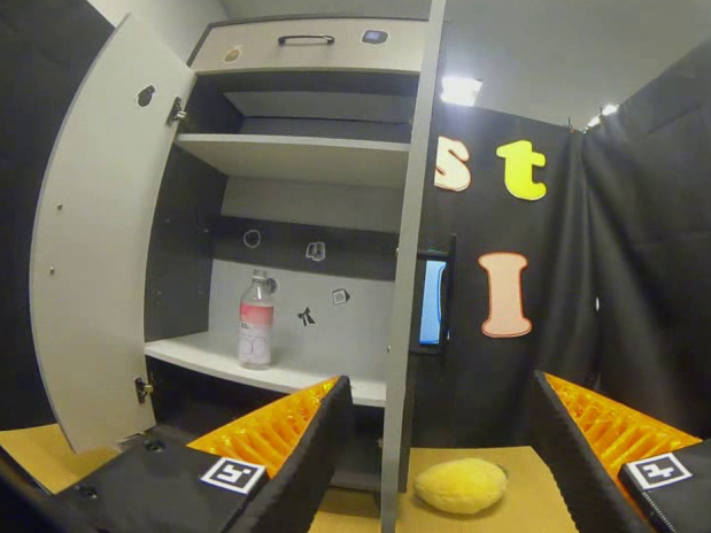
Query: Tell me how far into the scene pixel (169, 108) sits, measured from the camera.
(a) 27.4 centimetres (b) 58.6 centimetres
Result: b
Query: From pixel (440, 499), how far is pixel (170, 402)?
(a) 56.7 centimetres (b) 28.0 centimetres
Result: a
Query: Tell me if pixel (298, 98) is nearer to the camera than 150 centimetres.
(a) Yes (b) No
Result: a
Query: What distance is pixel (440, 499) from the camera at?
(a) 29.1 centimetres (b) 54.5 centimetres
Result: b
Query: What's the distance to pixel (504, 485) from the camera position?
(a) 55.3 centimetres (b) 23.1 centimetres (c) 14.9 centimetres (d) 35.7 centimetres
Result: a
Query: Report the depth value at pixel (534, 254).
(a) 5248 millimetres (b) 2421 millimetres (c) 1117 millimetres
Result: c
